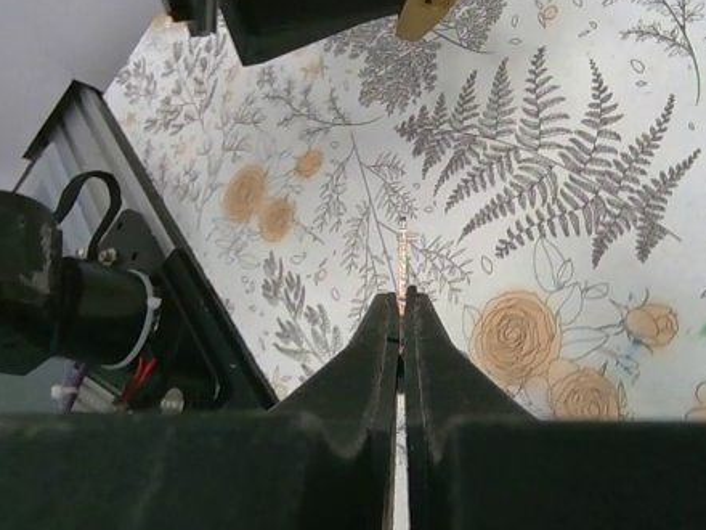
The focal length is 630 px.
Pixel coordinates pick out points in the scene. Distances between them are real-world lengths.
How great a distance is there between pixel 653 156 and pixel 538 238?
5.8 centimetres

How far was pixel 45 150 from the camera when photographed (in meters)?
0.638

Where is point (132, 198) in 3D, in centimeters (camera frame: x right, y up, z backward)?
(-16.9, 5.2, -49.8)

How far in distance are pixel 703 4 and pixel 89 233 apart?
0.459 m

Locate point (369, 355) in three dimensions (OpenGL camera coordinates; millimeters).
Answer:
(3, -15, -106)

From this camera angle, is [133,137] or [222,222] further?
[133,137]

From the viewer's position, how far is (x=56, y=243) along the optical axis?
37.3 cm

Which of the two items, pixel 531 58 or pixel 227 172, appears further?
pixel 227 172

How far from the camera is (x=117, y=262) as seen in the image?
0.474 m

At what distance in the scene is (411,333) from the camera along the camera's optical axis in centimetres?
11.7

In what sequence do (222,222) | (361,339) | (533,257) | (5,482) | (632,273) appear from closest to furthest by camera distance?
(5,482) < (361,339) < (632,273) < (533,257) < (222,222)

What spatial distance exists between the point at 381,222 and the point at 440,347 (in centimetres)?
22.3

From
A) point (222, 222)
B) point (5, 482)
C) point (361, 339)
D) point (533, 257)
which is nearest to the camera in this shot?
point (5, 482)

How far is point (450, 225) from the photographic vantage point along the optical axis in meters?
0.301

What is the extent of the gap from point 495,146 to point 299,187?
13.1 cm

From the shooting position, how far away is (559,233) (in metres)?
0.263

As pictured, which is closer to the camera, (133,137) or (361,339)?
(361,339)

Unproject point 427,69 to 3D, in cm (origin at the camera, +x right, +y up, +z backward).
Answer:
(4.1, 10.7, -33.8)

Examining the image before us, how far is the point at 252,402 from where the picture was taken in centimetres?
35.7

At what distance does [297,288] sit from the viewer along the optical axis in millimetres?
358

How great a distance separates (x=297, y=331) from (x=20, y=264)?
14.6 centimetres

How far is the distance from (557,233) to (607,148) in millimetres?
42

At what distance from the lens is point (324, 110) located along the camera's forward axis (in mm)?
383
